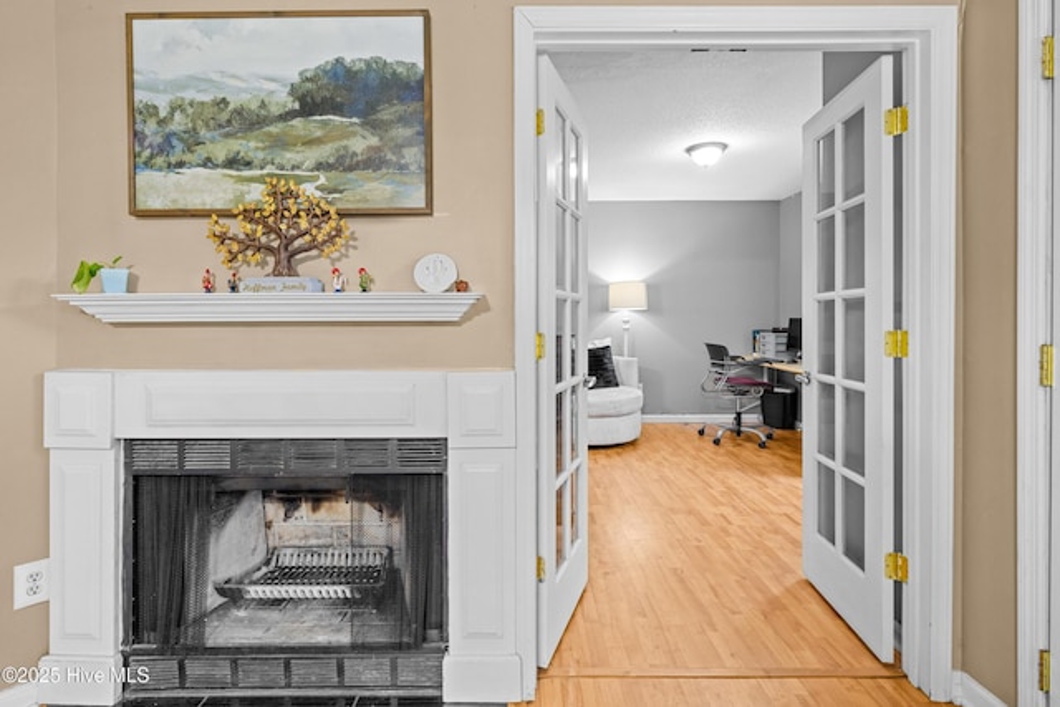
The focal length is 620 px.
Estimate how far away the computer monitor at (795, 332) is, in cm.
638.7
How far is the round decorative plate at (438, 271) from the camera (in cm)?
195.4
